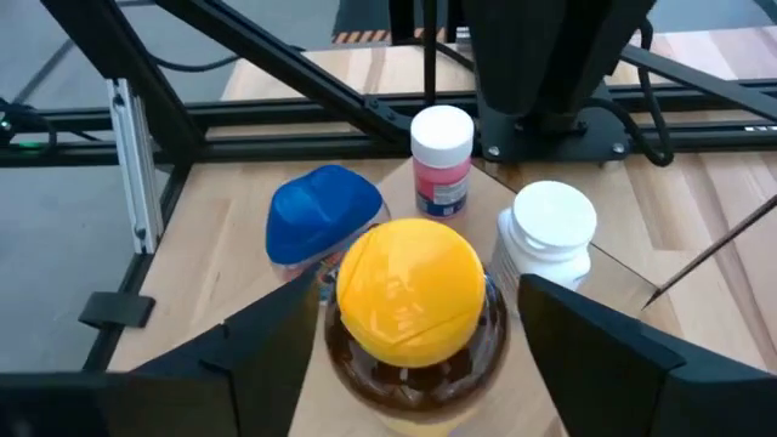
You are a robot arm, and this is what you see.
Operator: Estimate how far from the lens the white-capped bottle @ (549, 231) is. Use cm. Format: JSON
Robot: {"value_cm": 18.4}
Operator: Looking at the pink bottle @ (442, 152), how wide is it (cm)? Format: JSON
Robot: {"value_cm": 3.7}
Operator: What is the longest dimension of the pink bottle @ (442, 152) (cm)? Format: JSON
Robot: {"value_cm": 7.7}
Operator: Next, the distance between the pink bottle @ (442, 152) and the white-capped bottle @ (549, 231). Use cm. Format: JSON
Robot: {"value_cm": 8.5}
